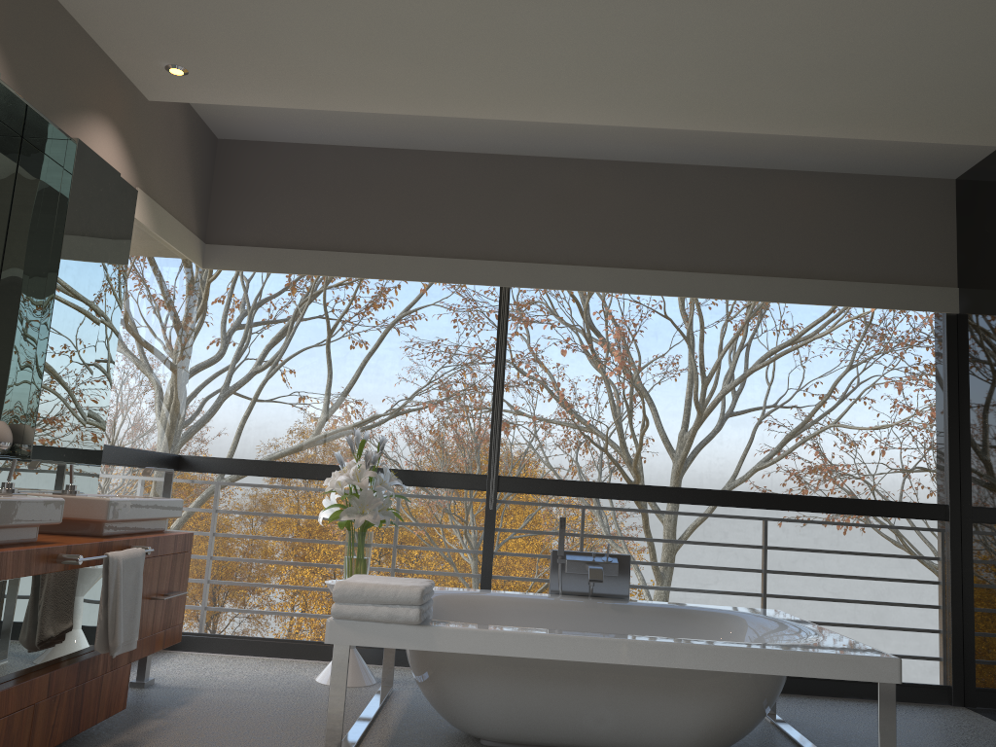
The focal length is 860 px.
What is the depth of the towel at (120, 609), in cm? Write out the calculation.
Opposite edges: (127, 548), (115, 657)
Actual span ≈ 38.9 cm
Apparent span = √((127 − 115)² + (657 − 548)²) = 110 px
Depth = focal length × actual span ÷ apparent span = 860 × 38.9 ÷ 110 = 304.1 cm
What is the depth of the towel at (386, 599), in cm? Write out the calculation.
Opposite edges: (328, 587), (433, 595)
Actual span ≈ 37.6 cm
Apparent span = √((433 − 328)² + (595 − 587)²) = 105 px
Depth = focal length × actual span ÷ apparent span = 860 × 37.6 ÷ 105 = 308.0 cm
